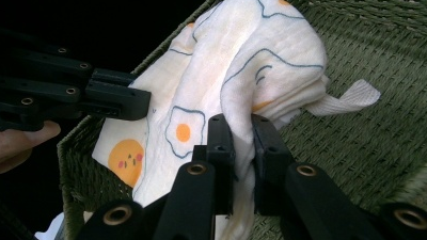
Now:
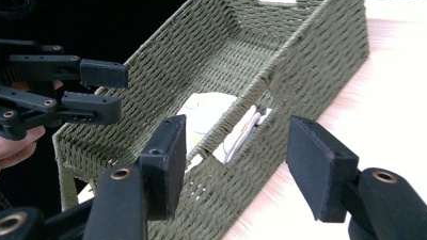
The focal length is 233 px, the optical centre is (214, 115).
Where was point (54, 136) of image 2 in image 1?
[60, 144]
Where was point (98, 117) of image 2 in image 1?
moved
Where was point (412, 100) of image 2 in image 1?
out of view
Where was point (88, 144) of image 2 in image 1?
hidden
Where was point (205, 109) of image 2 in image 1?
hidden
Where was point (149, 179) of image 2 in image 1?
on the gripper
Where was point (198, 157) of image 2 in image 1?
out of view
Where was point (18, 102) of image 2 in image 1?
moved
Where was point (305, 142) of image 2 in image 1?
on the gripper
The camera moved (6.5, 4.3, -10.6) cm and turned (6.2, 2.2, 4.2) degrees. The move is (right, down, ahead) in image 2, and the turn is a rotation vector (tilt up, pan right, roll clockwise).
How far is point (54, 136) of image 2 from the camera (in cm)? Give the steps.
Match in image 1: (60, 144)
Lens distortion: small
Corrected for the turn = (60, 144) rotated by (-6.2, -2.2, -4.2) degrees = (47, 183)
Parallax in y = 183 − 136 = 47 px
Pixels from centre = 183 − 115 = 68 px
Depth = (focal length × move down − pixels from centre × move ahead) ÷ parallax = (233 × 4.3 − 68 × (-10.6)) ÷ 47 = (1001.9 − (-720.8)) ÷ 47 = 1722.7 ÷ 47 = 36.7 cm
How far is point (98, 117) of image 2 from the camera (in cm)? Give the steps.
Match in image 1: it moved, so can't triangulate
Estimated depth ≈ 18.3 cm
